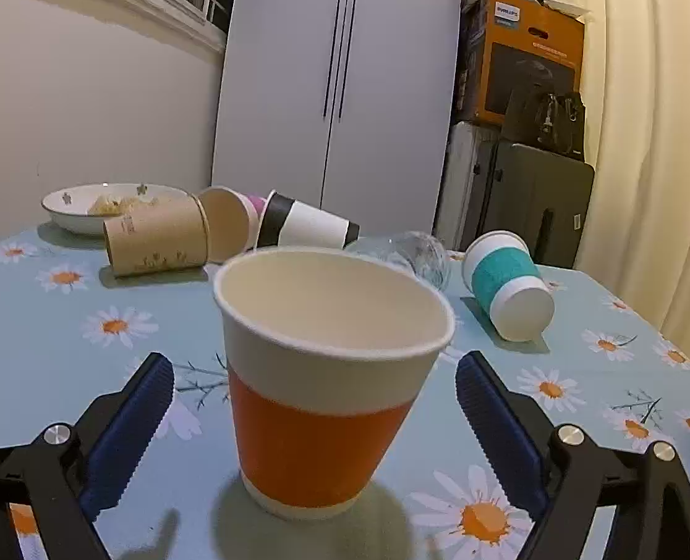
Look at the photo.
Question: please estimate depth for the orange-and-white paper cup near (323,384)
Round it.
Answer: 9 centimeters

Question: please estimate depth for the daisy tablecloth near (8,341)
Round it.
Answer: 17 centimeters

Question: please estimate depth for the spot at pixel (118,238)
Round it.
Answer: 27 centimeters

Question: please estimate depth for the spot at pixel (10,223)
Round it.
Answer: 54 centimeters

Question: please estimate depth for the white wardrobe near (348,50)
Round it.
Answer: 139 centimeters

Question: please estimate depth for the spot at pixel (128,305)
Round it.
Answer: 26 centimeters

